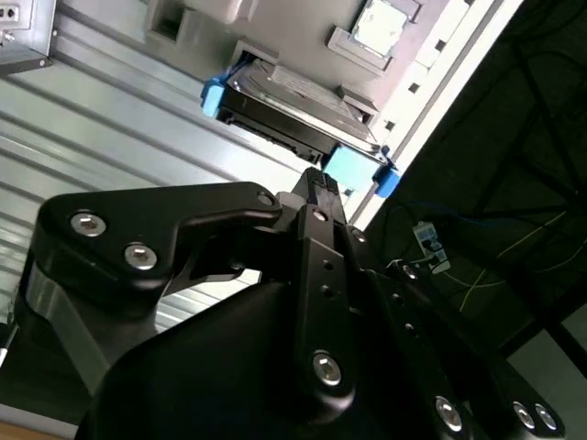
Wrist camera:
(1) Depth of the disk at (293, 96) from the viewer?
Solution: It's 0.221 meters away.
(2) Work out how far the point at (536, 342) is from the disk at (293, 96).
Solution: Straight line: 1.819 meters.
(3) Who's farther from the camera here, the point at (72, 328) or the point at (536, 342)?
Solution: The point at (536, 342).
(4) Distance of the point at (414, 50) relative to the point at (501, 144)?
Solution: My estimate is 1.086 meters.
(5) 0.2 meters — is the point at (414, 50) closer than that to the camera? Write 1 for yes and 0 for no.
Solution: 0
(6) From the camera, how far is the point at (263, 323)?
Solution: The depth is 0.079 meters.
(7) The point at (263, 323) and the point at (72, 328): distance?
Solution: Around 0.037 meters, point to point.
